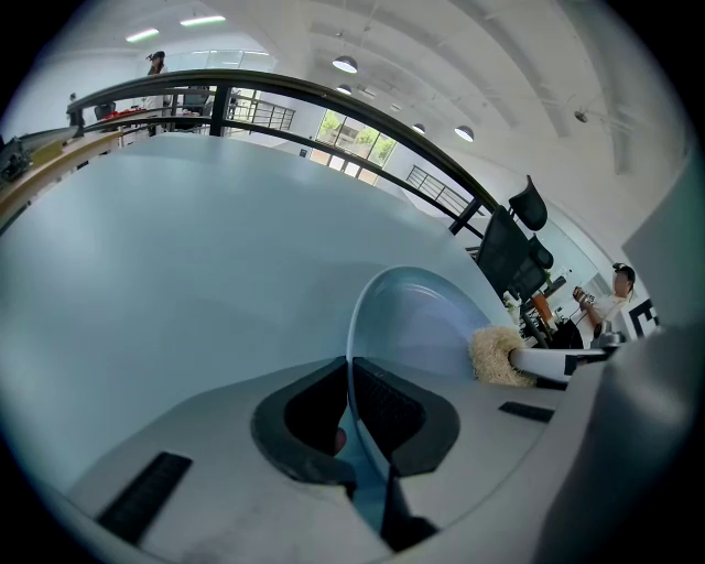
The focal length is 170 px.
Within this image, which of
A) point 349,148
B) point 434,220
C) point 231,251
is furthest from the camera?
point 349,148

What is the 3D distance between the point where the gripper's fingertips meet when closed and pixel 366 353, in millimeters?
26

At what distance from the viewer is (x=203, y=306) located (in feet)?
0.324

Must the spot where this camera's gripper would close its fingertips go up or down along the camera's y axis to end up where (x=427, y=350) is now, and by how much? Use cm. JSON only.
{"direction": "down", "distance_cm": 2.4}

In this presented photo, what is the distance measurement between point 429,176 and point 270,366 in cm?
697.5

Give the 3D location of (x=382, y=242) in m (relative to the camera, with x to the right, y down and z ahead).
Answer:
(0.056, -0.057, 0.283)

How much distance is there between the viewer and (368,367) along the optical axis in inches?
3.57

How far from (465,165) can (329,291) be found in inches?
239.90

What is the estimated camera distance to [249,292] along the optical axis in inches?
4.91

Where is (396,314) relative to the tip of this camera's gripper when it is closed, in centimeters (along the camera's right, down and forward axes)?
(3.8, -1.4, 5.0)

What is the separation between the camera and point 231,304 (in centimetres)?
11.1

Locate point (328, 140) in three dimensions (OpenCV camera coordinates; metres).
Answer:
(-0.788, -4.896, 4.996)

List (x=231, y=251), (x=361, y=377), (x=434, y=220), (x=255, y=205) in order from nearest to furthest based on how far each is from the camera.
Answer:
(x=361, y=377)
(x=231, y=251)
(x=255, y=205)
(x=434, y=220)

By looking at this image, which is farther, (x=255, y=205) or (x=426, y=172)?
(x=426, y=172)

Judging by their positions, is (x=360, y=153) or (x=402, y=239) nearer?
(x=402, y=239)

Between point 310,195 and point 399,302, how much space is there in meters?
0.254

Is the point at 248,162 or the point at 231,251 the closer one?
the point at 231,251

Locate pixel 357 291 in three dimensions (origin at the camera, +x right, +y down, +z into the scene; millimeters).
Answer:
(7, 18, 180)

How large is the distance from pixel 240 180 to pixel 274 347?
289 mm

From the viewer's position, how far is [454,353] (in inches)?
6.29

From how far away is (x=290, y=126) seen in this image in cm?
445.5

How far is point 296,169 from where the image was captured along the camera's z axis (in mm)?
370

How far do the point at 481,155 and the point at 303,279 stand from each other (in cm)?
602.3

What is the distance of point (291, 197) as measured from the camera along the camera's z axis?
0.849 ft

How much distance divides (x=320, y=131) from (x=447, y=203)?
5.032 m

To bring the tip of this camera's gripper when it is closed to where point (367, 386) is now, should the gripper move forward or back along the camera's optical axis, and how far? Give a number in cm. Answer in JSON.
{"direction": "back", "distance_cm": 2.6}

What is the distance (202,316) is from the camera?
9.4 centimetres
